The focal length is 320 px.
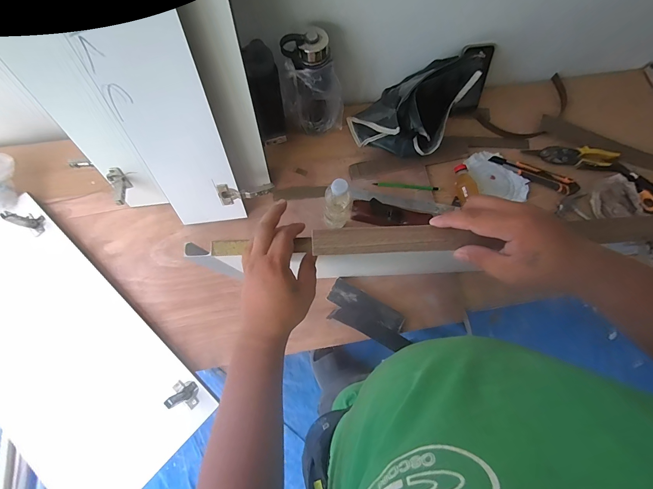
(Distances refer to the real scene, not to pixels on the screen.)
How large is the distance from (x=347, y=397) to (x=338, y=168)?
0.547 m

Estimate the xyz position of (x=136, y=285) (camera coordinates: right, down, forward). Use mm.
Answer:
(-433, 93, 734)

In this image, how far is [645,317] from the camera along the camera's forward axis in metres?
0.294

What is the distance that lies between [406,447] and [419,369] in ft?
0.302

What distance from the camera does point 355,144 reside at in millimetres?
862

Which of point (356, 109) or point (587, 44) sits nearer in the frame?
point (356, 109)

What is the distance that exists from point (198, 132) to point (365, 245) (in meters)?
0.402

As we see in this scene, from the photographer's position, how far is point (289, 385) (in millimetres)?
1262

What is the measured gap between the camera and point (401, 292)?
75.5 centimetres

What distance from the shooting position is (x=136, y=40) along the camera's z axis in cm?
44.5

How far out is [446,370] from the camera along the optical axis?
0.988 ft

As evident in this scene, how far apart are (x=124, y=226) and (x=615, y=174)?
1.225 m

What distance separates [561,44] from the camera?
106.8 centimetres

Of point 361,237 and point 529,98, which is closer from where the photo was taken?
point 361,237

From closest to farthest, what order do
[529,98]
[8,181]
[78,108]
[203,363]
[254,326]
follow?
[254,326] < [78,108] < [203,363] < [8,181] < [529,98]

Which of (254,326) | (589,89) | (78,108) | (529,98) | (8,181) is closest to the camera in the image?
(254,326)

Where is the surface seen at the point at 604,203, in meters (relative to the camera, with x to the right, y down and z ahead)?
(0.690, -0.101, 0.798)

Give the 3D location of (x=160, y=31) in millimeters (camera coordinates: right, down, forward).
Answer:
(-226, -290, 437)

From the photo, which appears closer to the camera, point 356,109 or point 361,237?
point 361,237

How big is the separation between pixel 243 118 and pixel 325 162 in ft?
0.927

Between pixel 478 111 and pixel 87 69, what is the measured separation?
88.2 centimetres

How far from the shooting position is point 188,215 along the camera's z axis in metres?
0.731

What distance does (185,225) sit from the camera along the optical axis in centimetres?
76.5
